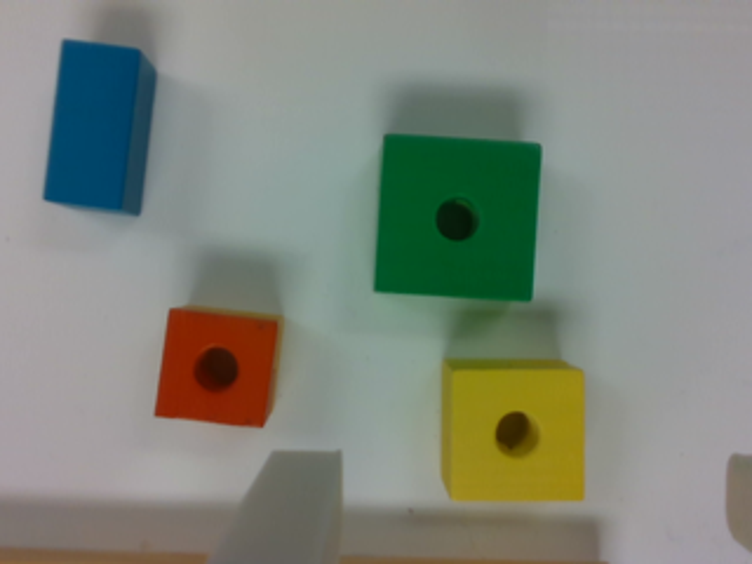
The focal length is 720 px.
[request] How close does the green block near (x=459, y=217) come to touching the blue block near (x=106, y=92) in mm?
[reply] approx. 90mm
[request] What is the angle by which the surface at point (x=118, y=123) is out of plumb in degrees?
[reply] approx. 89°
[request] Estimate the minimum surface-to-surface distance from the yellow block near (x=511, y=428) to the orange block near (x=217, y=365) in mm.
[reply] approx. 62mm
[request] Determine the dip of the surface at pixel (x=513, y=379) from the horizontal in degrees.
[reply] approx. 1°
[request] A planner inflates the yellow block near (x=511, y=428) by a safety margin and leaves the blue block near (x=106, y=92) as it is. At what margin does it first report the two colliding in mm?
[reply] approx. 131mm
